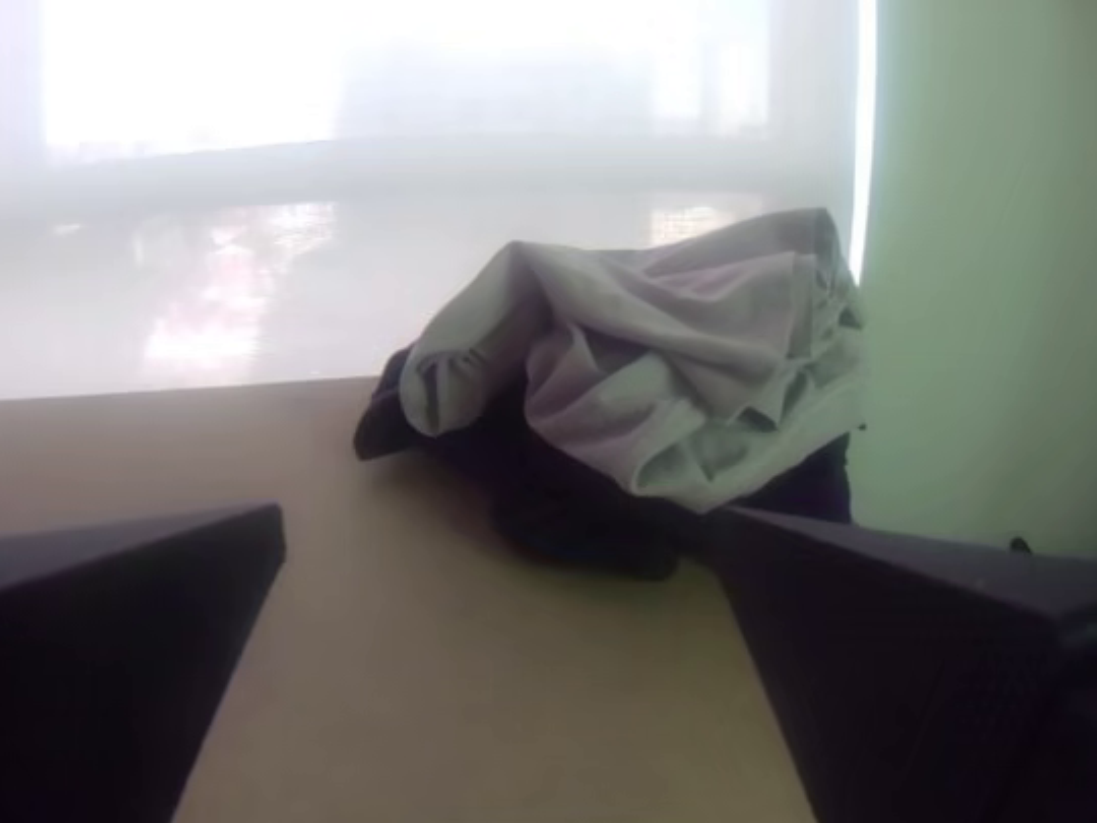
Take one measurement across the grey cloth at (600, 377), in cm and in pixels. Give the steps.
Real size ~ 24.8 cm
Edges: (400, 400), (863, 348)
Apparent size = sqrt((863 - 400)**2 + (400 - 348)**2) = 466 px
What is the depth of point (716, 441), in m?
0.28
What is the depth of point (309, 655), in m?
0.26
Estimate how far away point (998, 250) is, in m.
0.79
